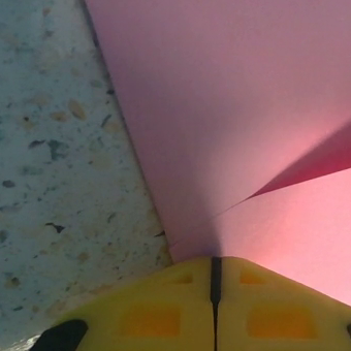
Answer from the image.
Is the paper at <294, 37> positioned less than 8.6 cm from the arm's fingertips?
Yes.
